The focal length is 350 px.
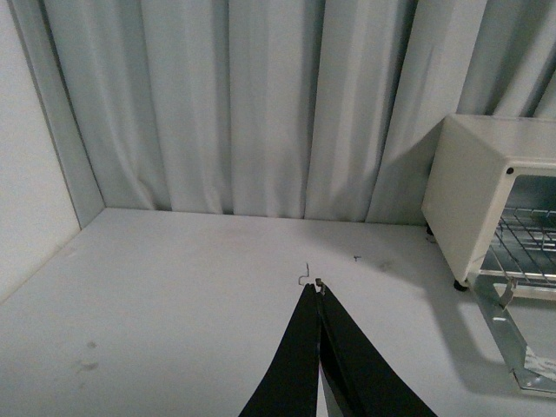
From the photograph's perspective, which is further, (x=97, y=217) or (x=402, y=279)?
(x=97, y=217)

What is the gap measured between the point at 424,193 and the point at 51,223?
2.010 feet

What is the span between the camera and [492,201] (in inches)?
15.47

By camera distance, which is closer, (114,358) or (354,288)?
(114,358)

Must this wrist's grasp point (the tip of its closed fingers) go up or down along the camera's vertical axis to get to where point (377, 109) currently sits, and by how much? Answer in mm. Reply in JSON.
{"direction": "up", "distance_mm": 179}

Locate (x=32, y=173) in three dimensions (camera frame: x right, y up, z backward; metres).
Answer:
(-0.352, 0.058, -0.494)

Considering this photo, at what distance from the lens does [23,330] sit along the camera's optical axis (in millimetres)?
411

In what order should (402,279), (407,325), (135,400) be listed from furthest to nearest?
(402,279)
(407,325)
(135,400)

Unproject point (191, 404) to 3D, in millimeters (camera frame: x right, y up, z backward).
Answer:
(-85, -189, -341)

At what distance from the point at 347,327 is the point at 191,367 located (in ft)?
1.14

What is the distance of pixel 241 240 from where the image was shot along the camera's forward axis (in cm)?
58.0

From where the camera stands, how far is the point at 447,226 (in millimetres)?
497

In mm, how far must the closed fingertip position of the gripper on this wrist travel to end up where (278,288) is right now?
392

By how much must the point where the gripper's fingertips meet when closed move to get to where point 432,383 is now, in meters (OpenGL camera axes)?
(0.154, -0.158, -0.260)

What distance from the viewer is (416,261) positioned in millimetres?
541

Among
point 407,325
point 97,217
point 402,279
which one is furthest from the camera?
point 97,217

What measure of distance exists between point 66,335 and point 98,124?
1.094ft

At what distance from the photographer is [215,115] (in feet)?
1.82

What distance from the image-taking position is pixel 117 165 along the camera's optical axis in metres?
0.61

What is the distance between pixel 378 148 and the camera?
565mm

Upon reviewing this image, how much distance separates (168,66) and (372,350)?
0.54 meters

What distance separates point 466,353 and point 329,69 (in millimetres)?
405

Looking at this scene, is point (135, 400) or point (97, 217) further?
point (97, 217)

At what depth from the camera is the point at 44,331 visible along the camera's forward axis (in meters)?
0.41

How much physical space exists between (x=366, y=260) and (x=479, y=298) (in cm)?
16.4

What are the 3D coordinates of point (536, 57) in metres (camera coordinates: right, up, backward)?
(0.362, 0.218, -0.480)

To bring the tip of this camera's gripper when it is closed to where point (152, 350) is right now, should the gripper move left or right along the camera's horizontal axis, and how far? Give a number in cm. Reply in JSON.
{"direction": "left", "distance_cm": 15.2}
